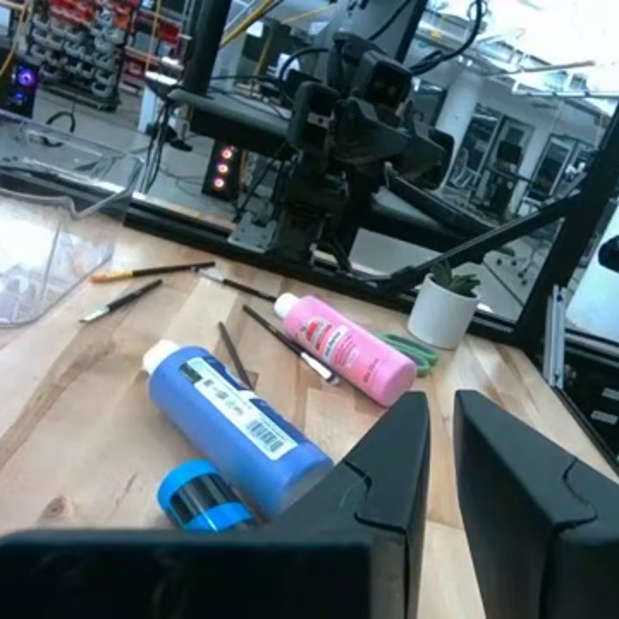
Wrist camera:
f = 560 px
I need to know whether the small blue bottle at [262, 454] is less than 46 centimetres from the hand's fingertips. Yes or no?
yes
